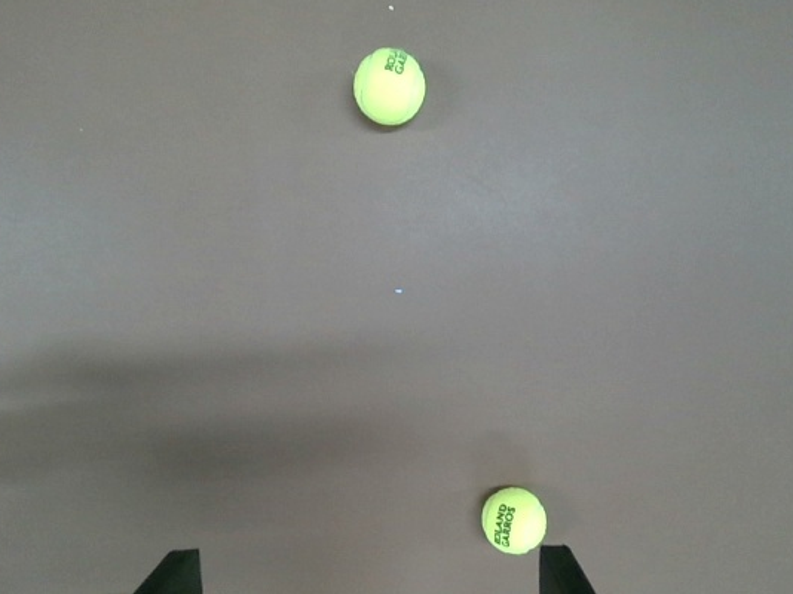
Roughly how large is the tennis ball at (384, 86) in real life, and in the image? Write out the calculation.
Actual size ≈ 6.7 cm
Edge pixels: (354, 86), (425, 86)
Apparent size = 425 − 354 = 71 px
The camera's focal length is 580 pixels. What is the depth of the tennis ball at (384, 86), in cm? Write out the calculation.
Distance = focal length × actual size / apparent size = 580 × 6.7 / 71 = 54.7 cm
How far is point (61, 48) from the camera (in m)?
0.570
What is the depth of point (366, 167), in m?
0.593
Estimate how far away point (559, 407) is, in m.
0.636
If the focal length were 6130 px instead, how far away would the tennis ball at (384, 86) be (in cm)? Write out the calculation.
Distance = focal length × actual size / apparent size = 6130 × 6.7 / 71 = 578.5 cm
